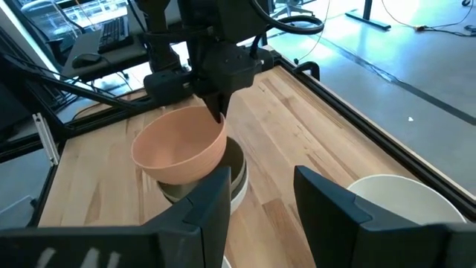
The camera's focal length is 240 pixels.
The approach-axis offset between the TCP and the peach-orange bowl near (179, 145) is 30.2 cm.
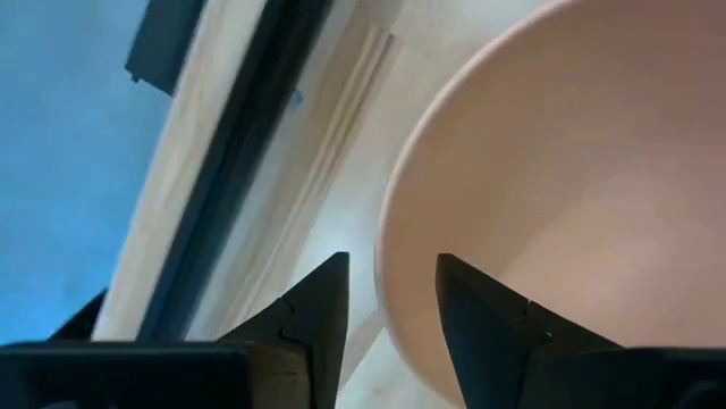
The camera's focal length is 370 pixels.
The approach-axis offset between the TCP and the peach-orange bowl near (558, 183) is 4.9 cm.
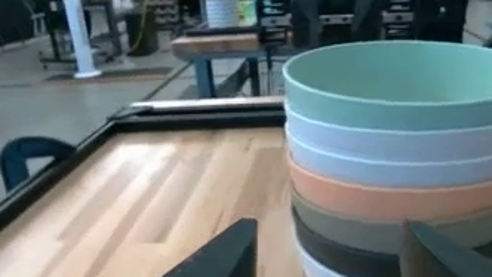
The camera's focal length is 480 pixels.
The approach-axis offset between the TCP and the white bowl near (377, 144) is 12.6 cm.
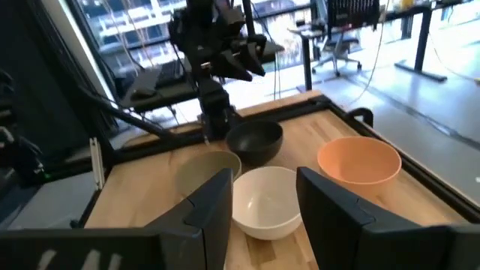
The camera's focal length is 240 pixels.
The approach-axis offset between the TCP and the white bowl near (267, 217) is 29.2 cm.
